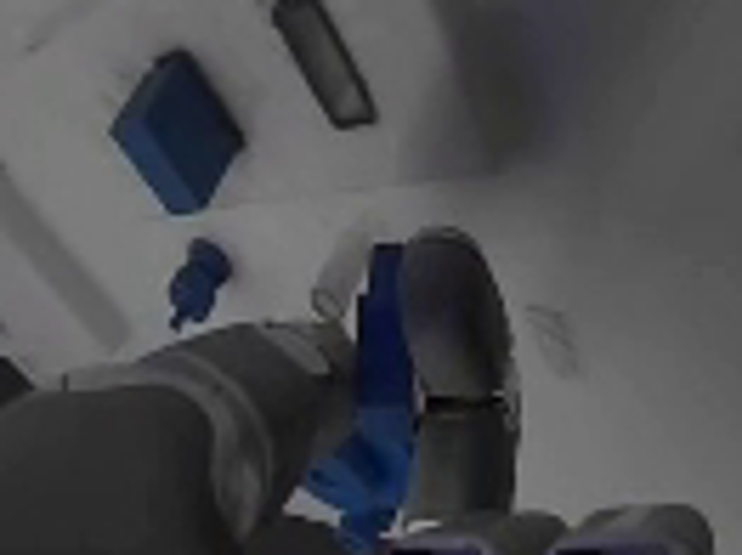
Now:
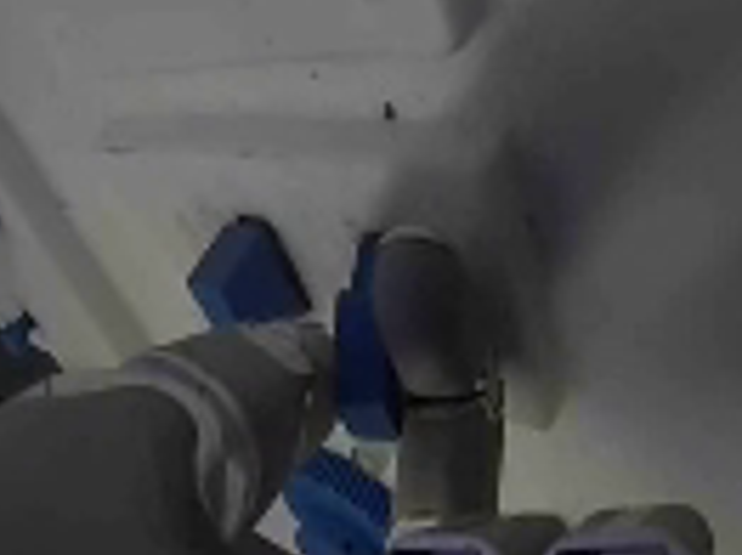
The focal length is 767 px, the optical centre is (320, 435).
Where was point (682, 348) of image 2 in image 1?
[616, 23]
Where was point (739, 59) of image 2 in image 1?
out of view
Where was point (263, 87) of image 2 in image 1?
out of view
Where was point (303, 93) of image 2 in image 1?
out of view
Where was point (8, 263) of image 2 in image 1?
out of view
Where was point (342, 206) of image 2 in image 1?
out of view
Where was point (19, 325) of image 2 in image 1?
out of view
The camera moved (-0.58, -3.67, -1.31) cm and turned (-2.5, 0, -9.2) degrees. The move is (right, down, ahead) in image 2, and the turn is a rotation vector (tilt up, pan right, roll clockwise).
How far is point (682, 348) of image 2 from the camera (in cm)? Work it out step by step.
In image 1: (616, 23)
Lens distortion: too large to triangulate
Estimated depth ≈ 11.9 cm
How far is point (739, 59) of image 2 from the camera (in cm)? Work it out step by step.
In image 1: out of view, so can't triangulate
Estimated depth ≈ 8.1 cm
